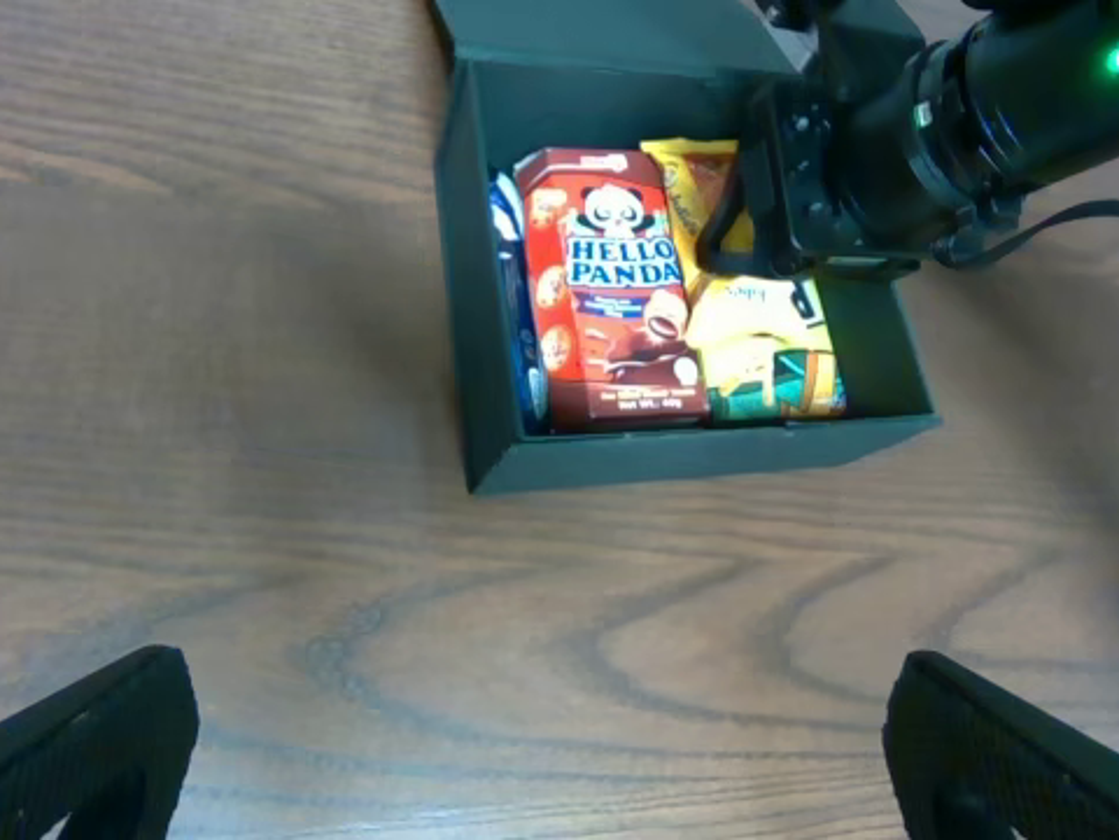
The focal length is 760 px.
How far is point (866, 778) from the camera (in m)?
0.36
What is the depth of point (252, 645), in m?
0.31
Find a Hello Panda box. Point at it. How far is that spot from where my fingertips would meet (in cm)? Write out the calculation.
Where the fingertips would meet: pixel (528, 690), depth ≈ 9.5 cm
Hello Panda box: pixel (600, 246), depth ≈ 35.7 cm
Ahead = object depth - fingertip depth = 35.7 - 9.5 = 26.2 cm
Right of the fingertips ≈ 3.1 cm
Down from the fingertips ≈ -11.6 cm
Straight-line distance = √(ahead² + right² + down²) = √(26.2² + 3.1² + (-11.6)²) = 28.8 cm
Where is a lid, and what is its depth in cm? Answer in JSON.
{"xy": [681, 36], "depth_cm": 39.5}
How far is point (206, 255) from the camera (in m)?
0.35
